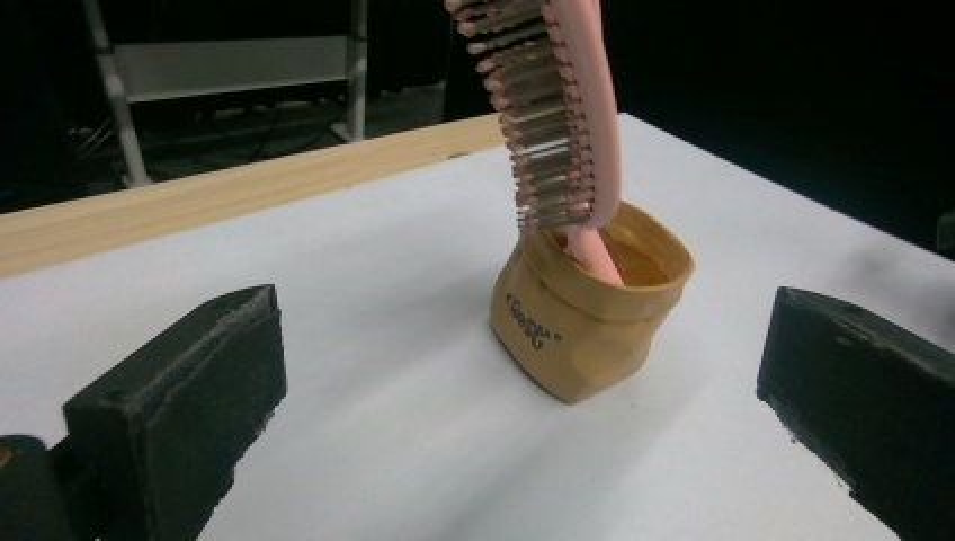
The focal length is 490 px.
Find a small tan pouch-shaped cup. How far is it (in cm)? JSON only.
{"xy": [575, 323], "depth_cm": 21.1}
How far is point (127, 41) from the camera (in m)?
1.264
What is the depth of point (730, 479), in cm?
22.4
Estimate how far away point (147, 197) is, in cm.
33.5
